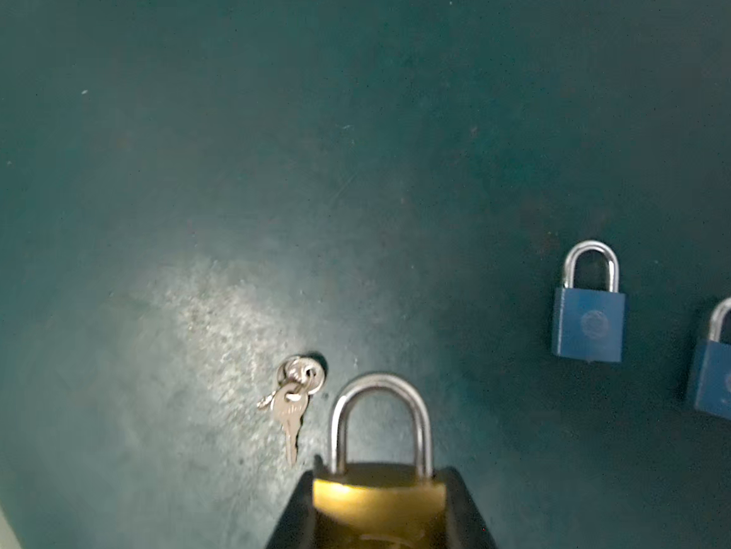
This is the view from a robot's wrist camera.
Query: How far off is the spot at 711,51 from whoever took this picture? [centimetres]
Result: roughly 16.0 cm
Query: How far off is the spot at 569,226 from whoever took this picture? [centimetres]
Result: roughly 16.7 cm
Query: How far off is the spot at 492,466 from whoever took this picture? [centimetres]
Result: roughly 17.1 cm
Query: How far off is the spot at 206,240 from whoever took this picture? [centimetres]
Result: roughly 18.7 cm
Query: How far off is the spot at 573,269 from whoever took this picture? [centimetres]
Result: roughly 16.7 cm
